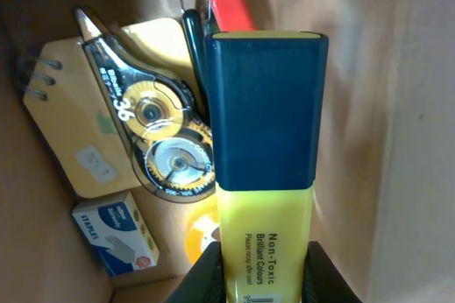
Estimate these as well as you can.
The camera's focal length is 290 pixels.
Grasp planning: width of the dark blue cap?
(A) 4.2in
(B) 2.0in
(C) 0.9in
C
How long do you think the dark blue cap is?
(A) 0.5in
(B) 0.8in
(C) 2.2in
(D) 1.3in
D
